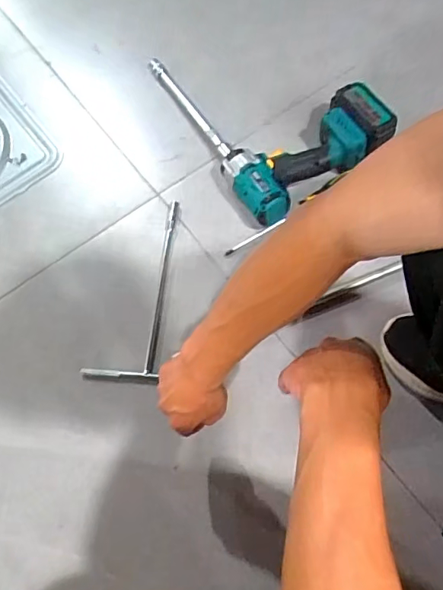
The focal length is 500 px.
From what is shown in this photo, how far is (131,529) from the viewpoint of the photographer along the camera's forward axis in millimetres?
622

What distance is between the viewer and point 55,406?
27.20 inches

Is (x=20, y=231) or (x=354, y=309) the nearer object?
(x=354, y=309)

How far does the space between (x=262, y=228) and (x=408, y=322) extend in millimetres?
244

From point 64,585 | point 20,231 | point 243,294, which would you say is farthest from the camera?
point 20,231

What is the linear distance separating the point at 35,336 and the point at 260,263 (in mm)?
468

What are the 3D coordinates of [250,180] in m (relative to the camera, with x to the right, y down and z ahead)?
(0.042, -0.167, 0.731)

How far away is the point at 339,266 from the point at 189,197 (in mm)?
451

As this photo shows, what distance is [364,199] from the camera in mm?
325

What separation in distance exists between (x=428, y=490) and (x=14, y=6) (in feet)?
4.181

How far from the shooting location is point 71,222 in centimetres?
80.7

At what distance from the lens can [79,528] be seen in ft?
2.042

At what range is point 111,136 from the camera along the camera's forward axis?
0.851 m

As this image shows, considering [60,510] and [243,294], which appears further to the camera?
[60,510]

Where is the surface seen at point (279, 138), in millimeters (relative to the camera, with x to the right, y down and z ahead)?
(100, -268, 866)

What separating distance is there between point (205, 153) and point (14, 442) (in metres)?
0.517

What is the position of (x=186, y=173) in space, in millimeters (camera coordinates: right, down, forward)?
(-60, -205, 849)

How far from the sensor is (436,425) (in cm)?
65.3

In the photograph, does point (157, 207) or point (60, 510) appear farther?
point (157, 207)

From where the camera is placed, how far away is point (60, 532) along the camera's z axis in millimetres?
622

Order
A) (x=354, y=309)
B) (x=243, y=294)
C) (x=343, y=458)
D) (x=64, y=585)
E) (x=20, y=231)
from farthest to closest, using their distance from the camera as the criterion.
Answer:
(x=20, y=231) > (x=354, y=309) > (x=64, y=585) > (x=243, y=294) > (x=343, y=458)

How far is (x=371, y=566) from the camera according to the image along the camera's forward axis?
0.254m

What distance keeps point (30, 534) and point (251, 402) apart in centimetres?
32.0
